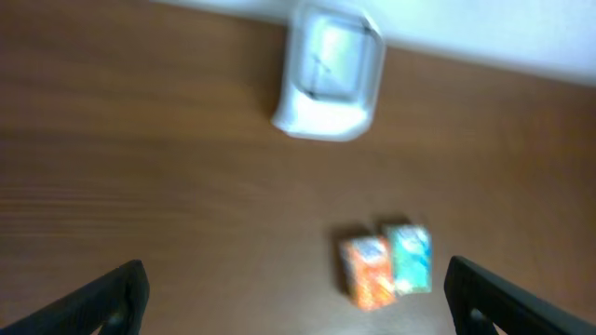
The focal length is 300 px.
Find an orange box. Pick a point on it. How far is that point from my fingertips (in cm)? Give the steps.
Where the fingertips would meet: pixel (296, 275), depth ≈ 9.5 cm
Orange box: pixel (365, 251), depth ≈ 35.2 cm
Ahead = object depth - fingertip depth = 35.2 - 9.5 = 25.7 cm
Right of the fingertips ≈ 7.8 cm
Down from the fingertips ≈ 6.3 cm
Total distance = sqrt(ahead^2 + right^2 + down^2) = sqrt(25.7^2 + 7.8^2 + 6.3^2) = 27.6 cm
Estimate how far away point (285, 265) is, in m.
0.351
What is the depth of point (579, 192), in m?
0.537
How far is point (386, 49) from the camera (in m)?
0.420
